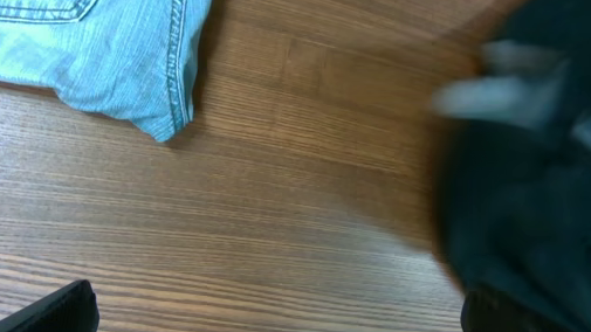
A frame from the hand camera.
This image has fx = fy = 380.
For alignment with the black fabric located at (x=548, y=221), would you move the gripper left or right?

right

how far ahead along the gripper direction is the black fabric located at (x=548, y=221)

24.9 cm

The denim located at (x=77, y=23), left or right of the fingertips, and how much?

14.2 cm left

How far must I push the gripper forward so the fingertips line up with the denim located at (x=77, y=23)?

20.8 cm

